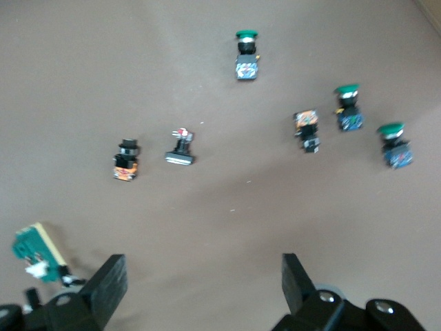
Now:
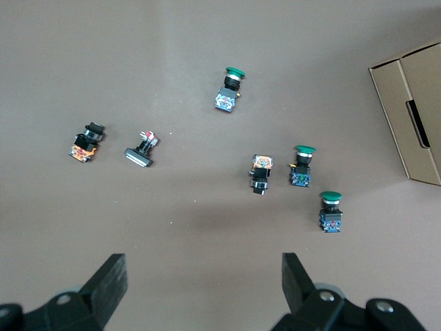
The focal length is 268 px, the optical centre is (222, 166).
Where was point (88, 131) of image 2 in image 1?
[123, 149]
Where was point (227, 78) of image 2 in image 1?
[240, 44]
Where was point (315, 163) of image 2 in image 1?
[362, 99]
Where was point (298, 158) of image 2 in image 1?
[342, 102]
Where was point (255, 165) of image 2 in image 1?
[299, 124]
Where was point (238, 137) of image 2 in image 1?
[272, 102]
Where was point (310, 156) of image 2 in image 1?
[355, 95]
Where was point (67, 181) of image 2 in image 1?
[121, 203]
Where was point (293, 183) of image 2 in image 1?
[345, 129]
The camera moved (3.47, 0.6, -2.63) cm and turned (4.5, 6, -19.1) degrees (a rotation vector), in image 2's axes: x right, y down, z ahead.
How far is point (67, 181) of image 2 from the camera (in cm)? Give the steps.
In image 1: (121, 203)
Lens distortion: small
Corrected for the turn = (121, 203) rotated by (-4.5, -6, 19.1) degrees = (76, 184)
Shift in x = 76 - 67 = 9 px, too small to triangulate
Depth by eye ≈ 54.2 cm
